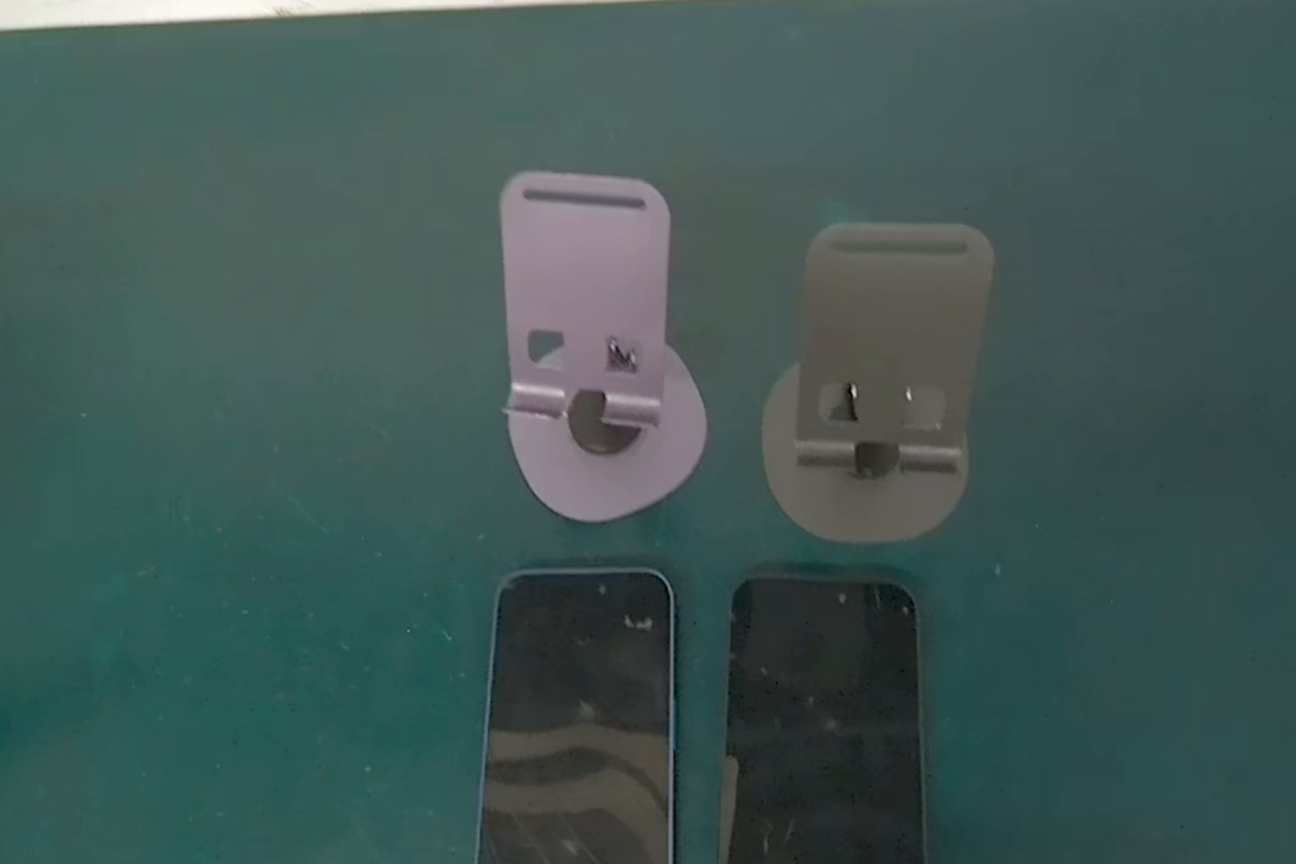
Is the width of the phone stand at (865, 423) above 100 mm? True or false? false
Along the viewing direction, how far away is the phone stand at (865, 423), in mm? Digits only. 336
